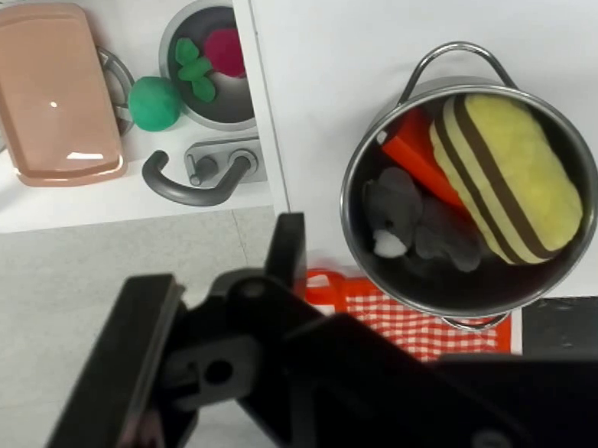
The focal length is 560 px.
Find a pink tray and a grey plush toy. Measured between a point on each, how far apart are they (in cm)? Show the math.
Pink tray: pixel (47, 97), depth ≈ 68.8 cm
Grey plush toy: pixel (398, 211), depth ≈ 29.3 cm
Offset across the image ≈ 41.8 cm
Depth offset = 68.8 − 29.3 = 39.5 cm
Distance = √(offset across the image² + depth offset²) = √(41.8² + 39.5²) = 57.5 cm
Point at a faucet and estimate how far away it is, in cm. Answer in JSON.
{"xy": [199, 191], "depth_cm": 57.9}
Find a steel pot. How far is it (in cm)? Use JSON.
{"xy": [459, 291], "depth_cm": 29.4}
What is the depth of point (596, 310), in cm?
34.2
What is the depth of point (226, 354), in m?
0.11
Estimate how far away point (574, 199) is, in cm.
26.1
